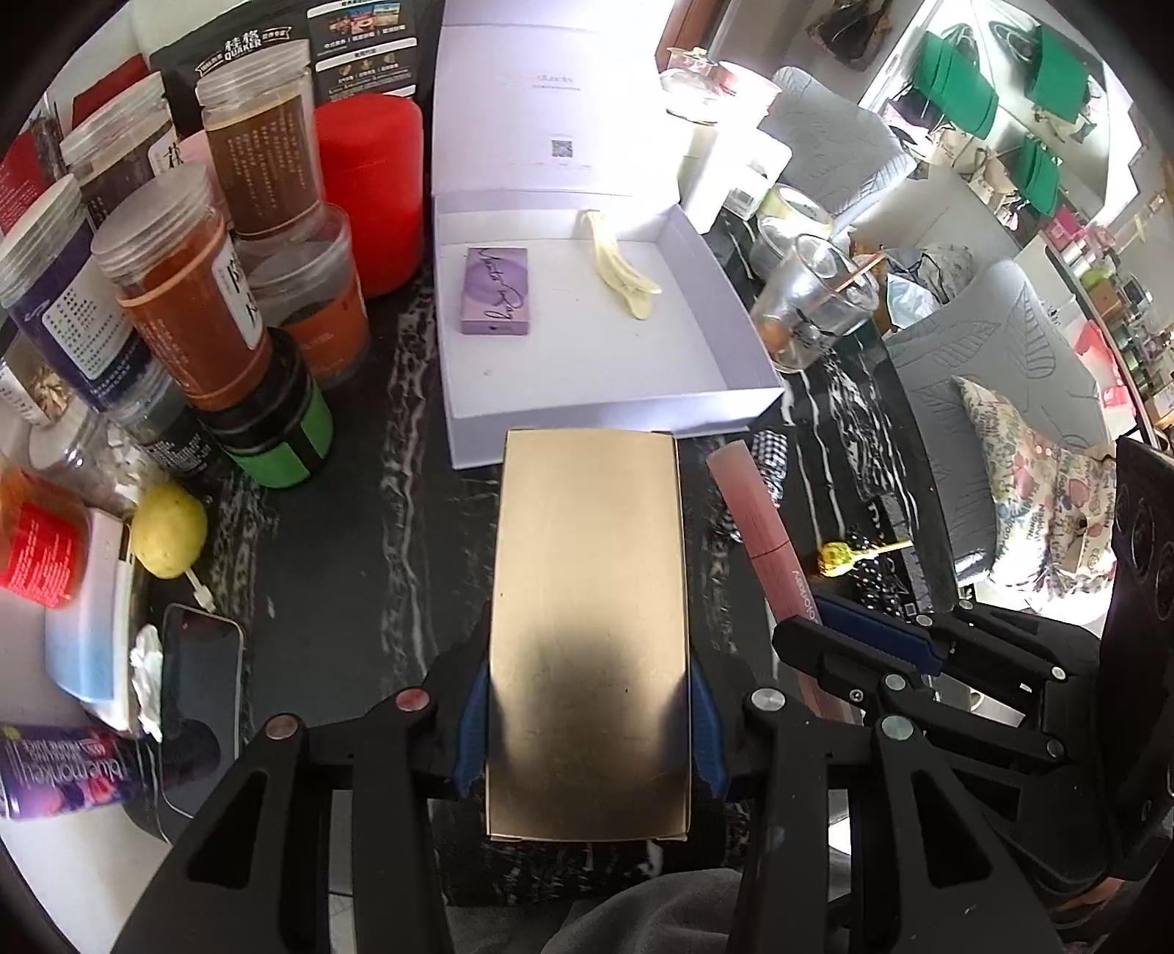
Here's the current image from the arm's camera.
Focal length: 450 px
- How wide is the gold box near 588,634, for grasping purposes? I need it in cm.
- 4.4 cm
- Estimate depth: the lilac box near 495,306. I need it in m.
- 0.309 m
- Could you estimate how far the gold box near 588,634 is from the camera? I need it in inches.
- 3.7 in
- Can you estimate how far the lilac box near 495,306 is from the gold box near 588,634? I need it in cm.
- 28.2 cm
